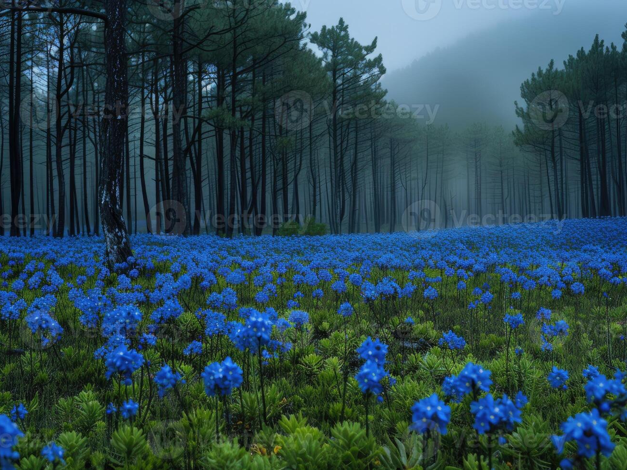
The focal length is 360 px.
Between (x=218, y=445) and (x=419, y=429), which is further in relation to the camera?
(x=218, y=445)

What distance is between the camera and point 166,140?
969 inches

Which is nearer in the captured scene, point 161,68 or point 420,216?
point 161,68

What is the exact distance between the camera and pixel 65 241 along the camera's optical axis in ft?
43.5

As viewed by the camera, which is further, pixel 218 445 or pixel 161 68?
pixel 161 68

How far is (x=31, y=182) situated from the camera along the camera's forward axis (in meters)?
26.0

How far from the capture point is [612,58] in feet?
93.9

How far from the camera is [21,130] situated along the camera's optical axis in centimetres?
2735

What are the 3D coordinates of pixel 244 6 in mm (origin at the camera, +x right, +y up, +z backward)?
(-3621, 12039, -18907)

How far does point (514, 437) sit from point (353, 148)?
42123 mm

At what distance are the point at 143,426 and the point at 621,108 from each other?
43813 millimetres

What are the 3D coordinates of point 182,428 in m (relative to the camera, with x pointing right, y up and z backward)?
(-0.97, -1.43, -2.67)

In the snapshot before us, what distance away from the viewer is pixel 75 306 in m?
5.29

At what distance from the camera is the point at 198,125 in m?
21.0

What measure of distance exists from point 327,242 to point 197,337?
10387mm

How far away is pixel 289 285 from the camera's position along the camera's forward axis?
26.3 feet

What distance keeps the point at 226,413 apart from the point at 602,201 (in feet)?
119

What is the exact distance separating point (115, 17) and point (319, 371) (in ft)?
30.5

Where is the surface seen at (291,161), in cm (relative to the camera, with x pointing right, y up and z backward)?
(-297, 1026, -4997)

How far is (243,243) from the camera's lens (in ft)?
46.3

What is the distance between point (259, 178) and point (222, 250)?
17.5 m

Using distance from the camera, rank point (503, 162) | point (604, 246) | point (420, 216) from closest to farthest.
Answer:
point (604, 246) → point (503, 162) → point (420, 216)

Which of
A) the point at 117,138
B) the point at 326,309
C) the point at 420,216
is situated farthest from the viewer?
the point at 420,216
